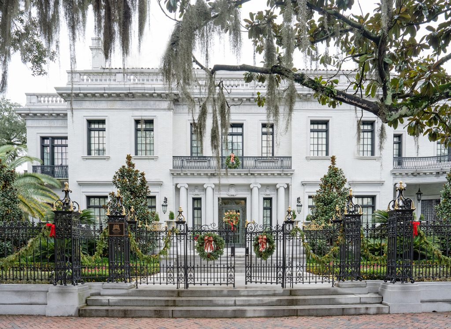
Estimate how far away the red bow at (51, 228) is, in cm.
882.8
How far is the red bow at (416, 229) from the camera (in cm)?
886.3
